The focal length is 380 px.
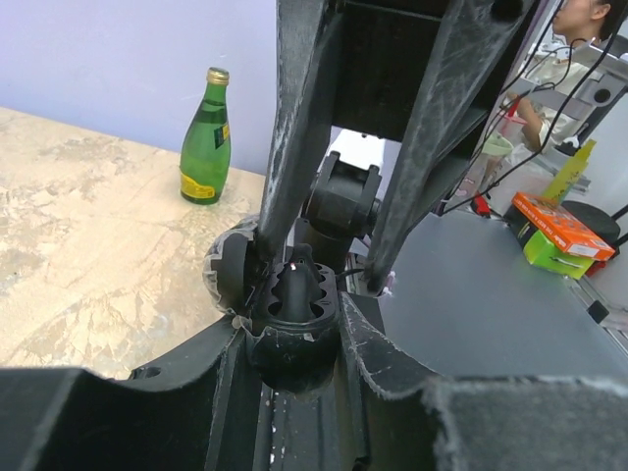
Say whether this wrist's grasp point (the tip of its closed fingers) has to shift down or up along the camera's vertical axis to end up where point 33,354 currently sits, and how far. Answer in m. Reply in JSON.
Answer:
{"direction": "down", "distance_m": 0.071}

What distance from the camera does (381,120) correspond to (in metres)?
0.158

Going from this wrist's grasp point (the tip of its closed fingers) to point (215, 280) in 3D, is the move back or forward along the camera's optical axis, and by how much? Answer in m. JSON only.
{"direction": "back", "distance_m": 0.054}

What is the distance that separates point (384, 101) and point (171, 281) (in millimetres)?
348

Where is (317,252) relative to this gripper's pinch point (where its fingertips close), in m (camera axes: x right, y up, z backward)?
(0.005, 0.007, -0.328)

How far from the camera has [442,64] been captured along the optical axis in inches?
3.99

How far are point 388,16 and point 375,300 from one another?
39.5cm

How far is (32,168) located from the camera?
51.4 centimetres

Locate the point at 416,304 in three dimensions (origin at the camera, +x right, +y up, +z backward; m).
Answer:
(0.128, -0.088, -0.508)

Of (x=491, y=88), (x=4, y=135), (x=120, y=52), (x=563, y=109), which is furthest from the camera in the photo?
(x=563, y=109)

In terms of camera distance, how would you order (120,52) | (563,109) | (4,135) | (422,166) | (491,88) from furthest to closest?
(563,109)
(120,52)
(4,135)
(491,88)
(422,166)

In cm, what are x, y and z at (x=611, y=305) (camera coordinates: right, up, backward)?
(47.9, -11.0, -62.1)

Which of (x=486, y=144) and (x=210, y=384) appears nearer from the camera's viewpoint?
(x=210, y=384)

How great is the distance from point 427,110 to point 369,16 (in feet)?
0.173

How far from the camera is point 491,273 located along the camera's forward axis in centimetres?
63.5

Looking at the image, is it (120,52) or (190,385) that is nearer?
(190,385)

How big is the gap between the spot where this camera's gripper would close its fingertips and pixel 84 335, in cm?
28.6

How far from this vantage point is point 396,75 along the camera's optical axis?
0.143 metres

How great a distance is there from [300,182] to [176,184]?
0.516 metres

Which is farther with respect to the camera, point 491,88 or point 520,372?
point 520,372

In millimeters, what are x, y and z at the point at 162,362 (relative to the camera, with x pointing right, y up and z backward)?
(-34, -27, -82)

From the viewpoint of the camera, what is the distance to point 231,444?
0.239 feet

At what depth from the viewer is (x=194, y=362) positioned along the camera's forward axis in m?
0.080

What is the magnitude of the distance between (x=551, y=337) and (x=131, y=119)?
0.769 m

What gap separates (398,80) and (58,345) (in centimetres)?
34.7

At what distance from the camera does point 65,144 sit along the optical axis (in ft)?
1.928

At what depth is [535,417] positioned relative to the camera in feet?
0.102
